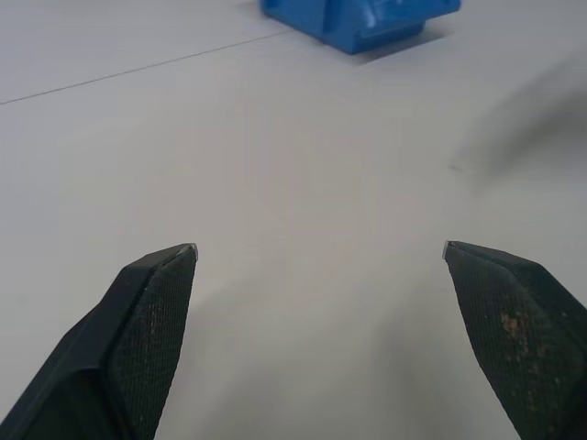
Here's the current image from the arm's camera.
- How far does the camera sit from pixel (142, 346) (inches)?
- 2.6 in
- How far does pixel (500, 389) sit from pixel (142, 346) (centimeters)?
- 7.2 cm
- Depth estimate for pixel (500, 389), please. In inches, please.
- 2.9 in
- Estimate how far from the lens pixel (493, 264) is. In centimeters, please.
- 7.9 cm
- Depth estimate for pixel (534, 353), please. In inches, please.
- 2.5 in
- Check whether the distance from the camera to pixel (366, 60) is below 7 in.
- No
